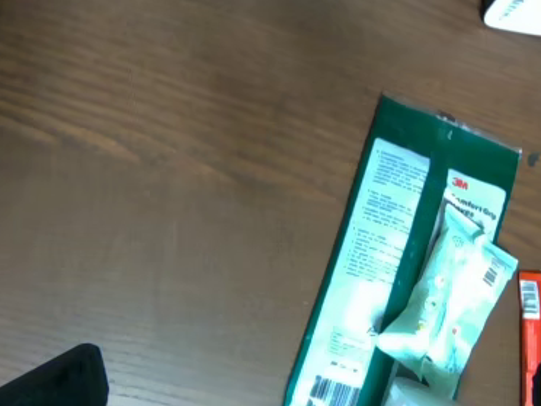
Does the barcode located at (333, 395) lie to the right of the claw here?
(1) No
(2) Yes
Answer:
(2)
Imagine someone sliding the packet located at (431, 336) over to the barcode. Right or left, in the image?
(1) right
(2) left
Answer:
(2)
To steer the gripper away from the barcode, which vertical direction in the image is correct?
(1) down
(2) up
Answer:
(2)
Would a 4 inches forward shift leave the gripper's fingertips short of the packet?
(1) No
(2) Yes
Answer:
(2)
